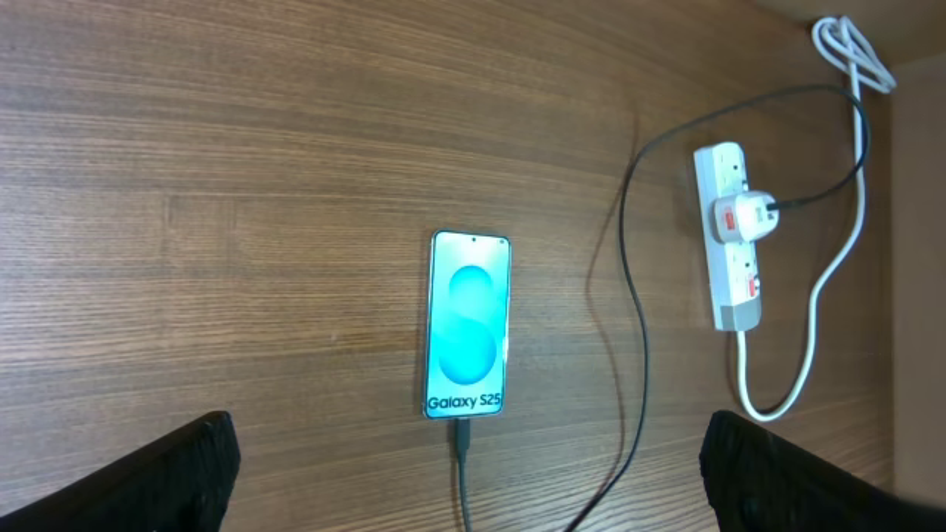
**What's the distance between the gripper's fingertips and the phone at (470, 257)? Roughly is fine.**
29 cm.

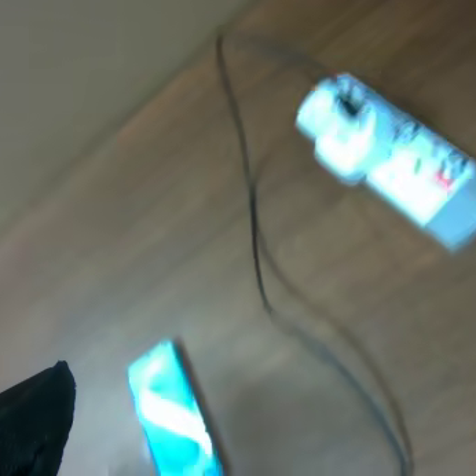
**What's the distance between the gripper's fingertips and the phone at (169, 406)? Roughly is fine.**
40 cm.

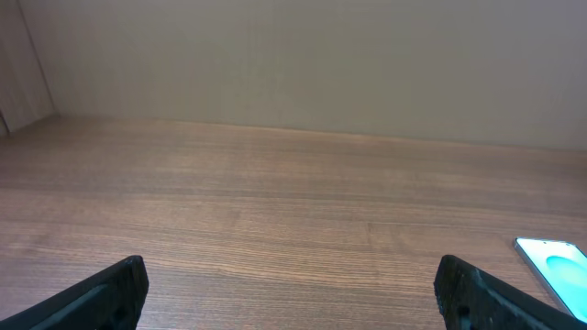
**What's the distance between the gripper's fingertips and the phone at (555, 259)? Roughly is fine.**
39 cm.

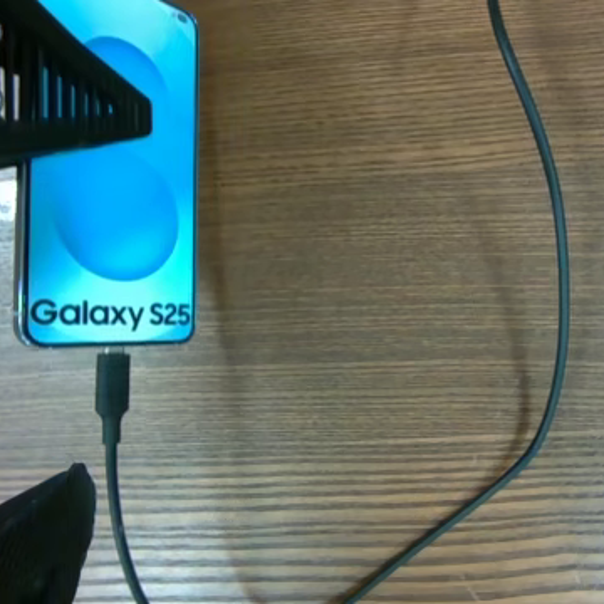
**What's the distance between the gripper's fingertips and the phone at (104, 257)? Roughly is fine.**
15 cm.

